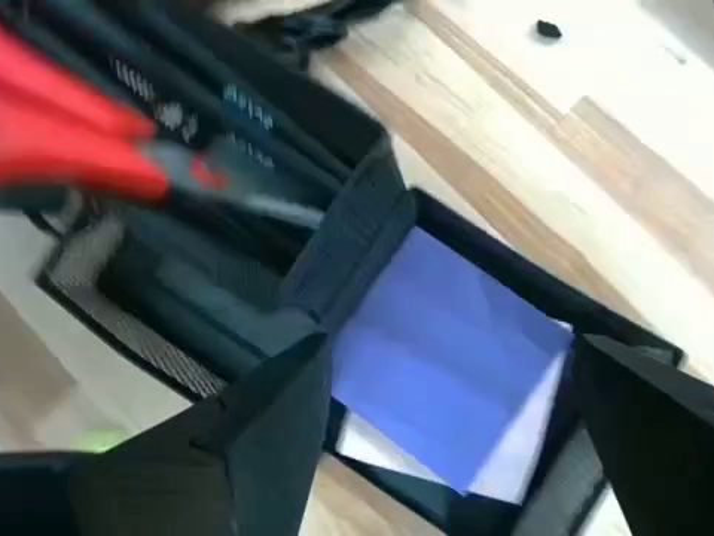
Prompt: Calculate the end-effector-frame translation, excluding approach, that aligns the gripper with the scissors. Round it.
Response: left by 0.09m, up by 0.05m

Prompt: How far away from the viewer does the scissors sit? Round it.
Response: approximately 0.11m

